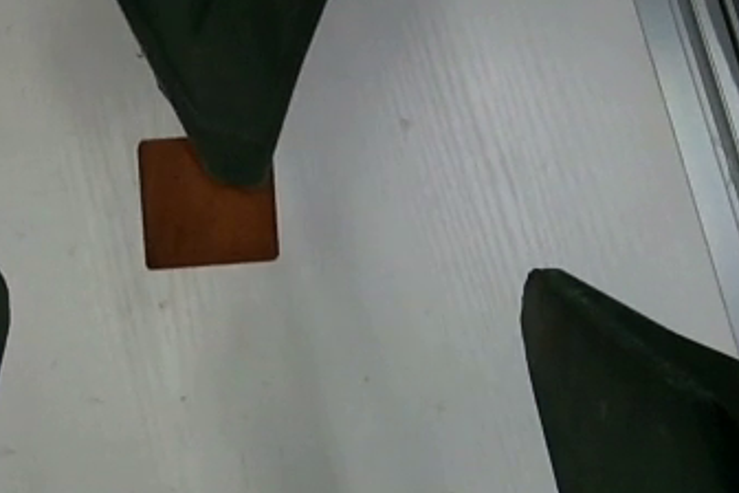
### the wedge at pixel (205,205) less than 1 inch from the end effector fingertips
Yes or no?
No.

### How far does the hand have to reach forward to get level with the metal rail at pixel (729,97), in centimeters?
Roughly 17.5 centimeters.

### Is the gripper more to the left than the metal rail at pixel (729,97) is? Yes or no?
Yes.

